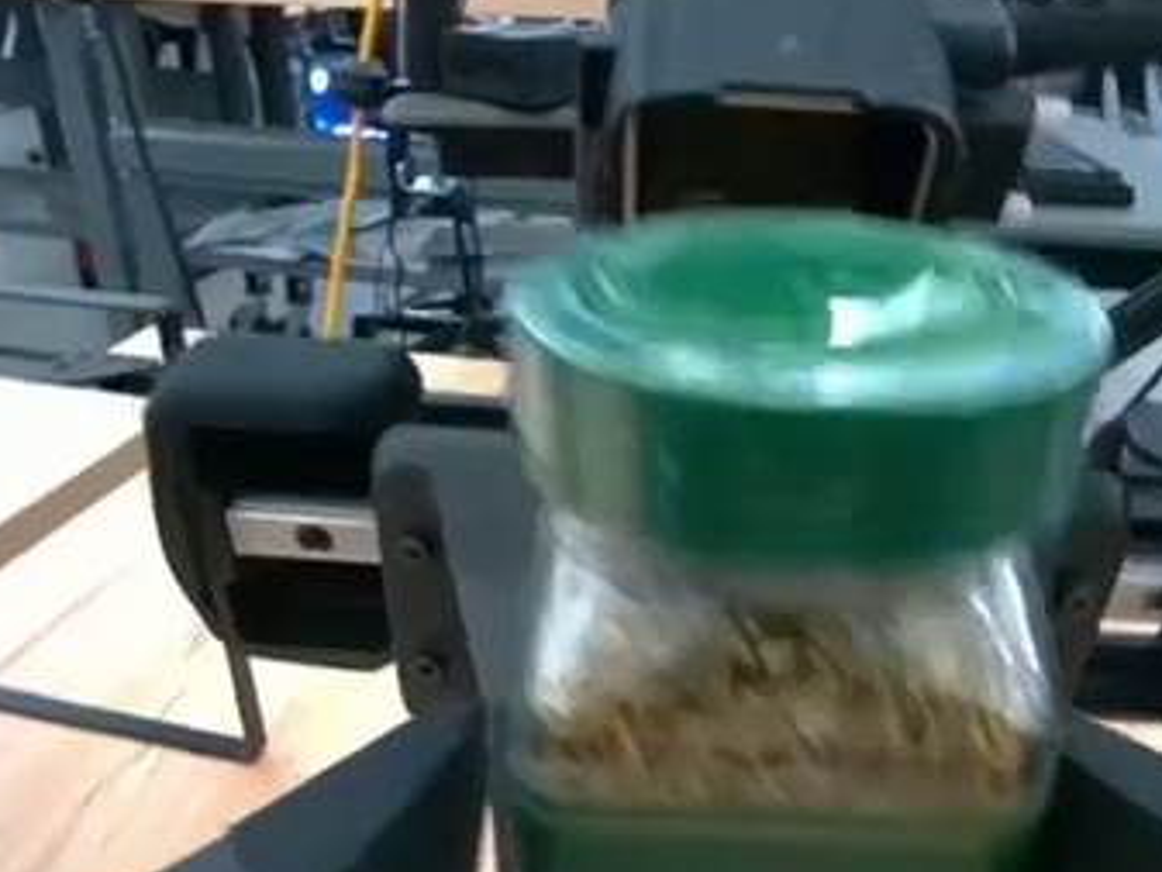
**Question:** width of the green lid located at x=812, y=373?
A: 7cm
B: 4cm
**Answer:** B: 4cm

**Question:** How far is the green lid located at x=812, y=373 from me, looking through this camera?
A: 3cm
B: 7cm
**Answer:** B: 7cm

